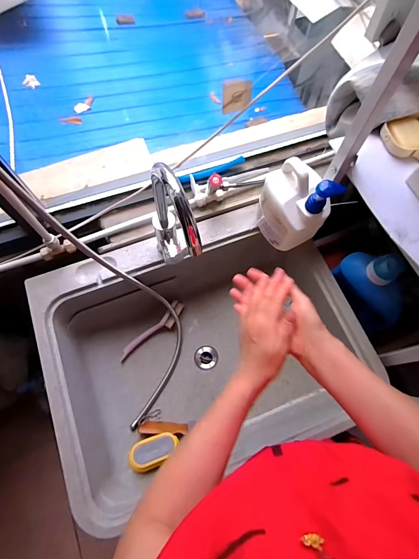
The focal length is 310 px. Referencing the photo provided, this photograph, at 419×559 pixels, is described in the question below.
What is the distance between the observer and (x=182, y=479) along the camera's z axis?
1.274 ft

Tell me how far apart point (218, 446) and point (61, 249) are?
1.852 feet

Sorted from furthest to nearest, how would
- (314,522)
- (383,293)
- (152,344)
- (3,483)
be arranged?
(3,483) > (152,344) > (383,293) > (314,522)

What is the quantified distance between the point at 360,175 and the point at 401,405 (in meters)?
0.407

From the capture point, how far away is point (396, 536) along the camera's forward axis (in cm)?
22.4

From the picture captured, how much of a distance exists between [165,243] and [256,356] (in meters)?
0.359

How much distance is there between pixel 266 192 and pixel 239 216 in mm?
157

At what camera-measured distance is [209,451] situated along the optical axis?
405 mm

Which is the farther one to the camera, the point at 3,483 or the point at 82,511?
the point at 3,483

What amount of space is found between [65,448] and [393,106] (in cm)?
90.6

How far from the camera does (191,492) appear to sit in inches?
14.99

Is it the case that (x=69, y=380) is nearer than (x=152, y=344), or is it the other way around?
(x=69, y=380)

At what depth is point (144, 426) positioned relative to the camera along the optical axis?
78.2 cm

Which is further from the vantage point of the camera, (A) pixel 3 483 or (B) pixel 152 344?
(A) pixel 3 483

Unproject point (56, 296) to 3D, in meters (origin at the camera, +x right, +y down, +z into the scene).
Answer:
(-0.352, 0.040, 0.715)

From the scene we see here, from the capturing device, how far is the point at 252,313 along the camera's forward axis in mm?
484

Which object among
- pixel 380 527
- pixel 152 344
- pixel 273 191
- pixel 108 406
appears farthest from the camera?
pixel 152 344

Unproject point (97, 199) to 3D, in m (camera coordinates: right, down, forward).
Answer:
(-0.276, -0.196, 0.767)

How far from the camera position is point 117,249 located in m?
0.759

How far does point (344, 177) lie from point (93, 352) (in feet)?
2.432

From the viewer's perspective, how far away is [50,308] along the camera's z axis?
0.708m

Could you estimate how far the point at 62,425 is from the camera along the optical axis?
62.1 cm

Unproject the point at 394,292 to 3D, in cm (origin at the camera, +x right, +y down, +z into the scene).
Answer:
(43.1, 2.9, 72.4)
